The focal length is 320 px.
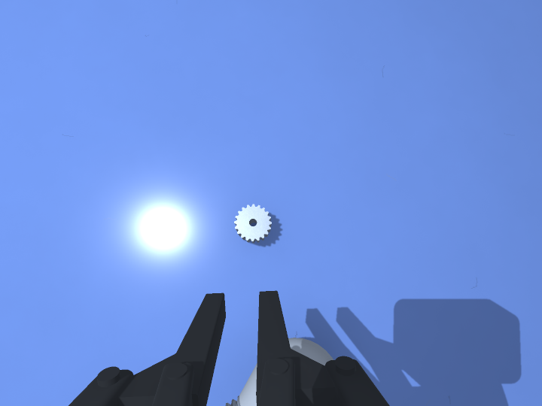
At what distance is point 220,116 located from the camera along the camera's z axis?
257 millimetres

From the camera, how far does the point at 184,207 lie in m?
0.242

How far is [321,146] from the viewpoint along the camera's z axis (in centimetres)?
25.5

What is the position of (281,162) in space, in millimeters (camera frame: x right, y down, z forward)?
(9, -33, 252)

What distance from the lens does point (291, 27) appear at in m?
0.275

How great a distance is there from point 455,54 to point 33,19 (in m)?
0.365

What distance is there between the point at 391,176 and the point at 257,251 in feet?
0.399

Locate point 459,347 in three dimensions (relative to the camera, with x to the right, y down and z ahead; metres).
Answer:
(0.137, 0.105, 0.229)

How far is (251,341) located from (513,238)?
0.215m

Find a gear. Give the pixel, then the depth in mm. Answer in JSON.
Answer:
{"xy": [253, 231], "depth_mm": 219}

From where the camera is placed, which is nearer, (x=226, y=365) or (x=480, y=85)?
(x=226, y=365)

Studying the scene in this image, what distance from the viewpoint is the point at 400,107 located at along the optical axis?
10.38 inches

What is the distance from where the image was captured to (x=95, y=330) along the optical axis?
22.4 centimetres

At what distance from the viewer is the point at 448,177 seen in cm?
25.3

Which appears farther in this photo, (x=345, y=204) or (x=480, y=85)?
(x=480, y=85)

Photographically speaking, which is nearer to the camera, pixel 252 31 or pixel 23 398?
pixel 23 398

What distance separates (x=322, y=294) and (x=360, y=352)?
0.158ft

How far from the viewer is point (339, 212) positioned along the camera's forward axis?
0.245 m
